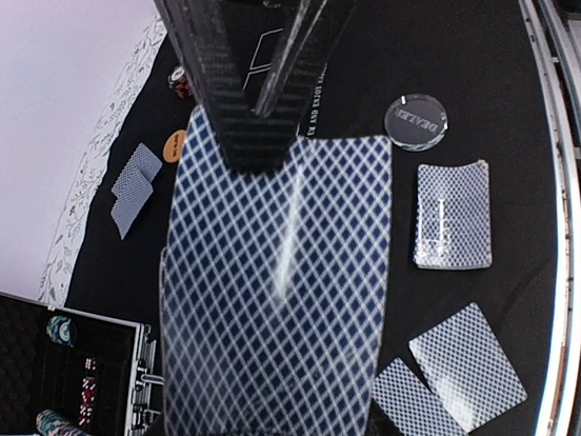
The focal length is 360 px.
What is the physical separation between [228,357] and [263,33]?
50.2 cm

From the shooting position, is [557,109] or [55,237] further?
[55,237]

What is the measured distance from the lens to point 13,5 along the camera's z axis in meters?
0.423

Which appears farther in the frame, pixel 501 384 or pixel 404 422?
pixel 404 422

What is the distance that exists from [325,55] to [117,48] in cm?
74.0

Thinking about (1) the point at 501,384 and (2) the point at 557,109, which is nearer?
(1) the point at 501,384

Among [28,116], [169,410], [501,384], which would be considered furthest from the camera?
[28,116]

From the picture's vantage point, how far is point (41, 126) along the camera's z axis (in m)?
0.516

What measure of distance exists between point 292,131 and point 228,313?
0.050 meters

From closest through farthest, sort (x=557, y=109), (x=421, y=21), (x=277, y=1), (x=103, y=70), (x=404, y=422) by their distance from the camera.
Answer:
(x=277, y=1) < (x=404, y=422) < (x=557, y=109) < (x=421, y=21) < (x=103, y=70)

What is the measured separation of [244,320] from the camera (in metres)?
0.077

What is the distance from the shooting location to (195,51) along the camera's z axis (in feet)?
0.260

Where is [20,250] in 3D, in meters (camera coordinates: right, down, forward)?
(-0.461, 0.053, 0.492)

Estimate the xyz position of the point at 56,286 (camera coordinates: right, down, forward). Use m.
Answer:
(-0.383, 0.112, 0.494)

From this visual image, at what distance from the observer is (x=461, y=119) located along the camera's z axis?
0.978 feet

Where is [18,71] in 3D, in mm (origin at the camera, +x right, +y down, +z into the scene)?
(-466, -259, 460)

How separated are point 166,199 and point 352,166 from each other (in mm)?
380

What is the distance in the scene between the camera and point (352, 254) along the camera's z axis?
0.276 ft

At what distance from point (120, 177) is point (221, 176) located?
440mm

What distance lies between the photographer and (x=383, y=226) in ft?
0.284

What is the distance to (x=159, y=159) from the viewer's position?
449 millimetres

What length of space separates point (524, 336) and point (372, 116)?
24.3 centimetres

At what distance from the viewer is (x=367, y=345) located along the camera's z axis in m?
0.077
